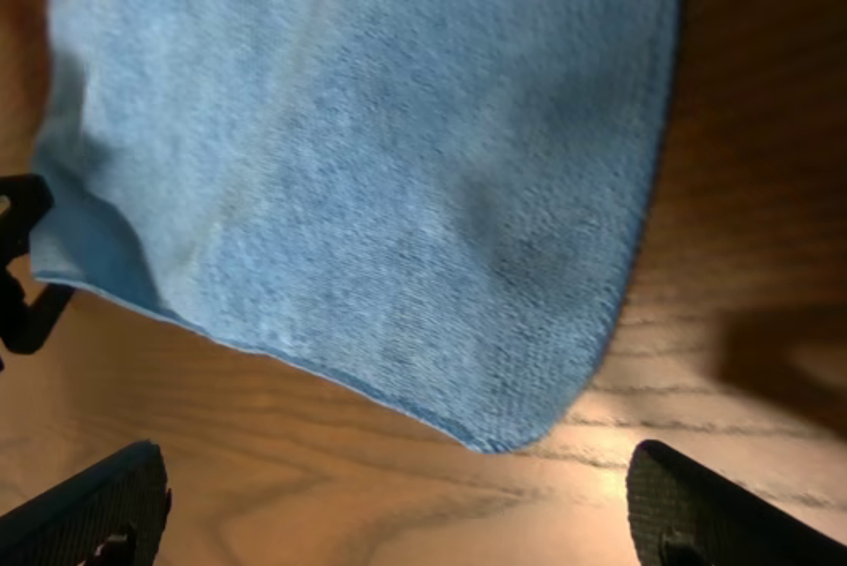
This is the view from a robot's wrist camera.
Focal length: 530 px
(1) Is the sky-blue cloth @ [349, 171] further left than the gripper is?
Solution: yes
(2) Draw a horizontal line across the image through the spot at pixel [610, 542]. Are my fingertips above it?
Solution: yes
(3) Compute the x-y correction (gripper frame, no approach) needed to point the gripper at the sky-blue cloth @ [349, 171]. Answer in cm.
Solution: 1.3 cm left, 3.7 cm up
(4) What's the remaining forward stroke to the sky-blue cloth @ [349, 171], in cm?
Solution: 8.9 cm
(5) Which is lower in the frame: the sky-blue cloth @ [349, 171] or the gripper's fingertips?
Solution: the gripper's fingertips
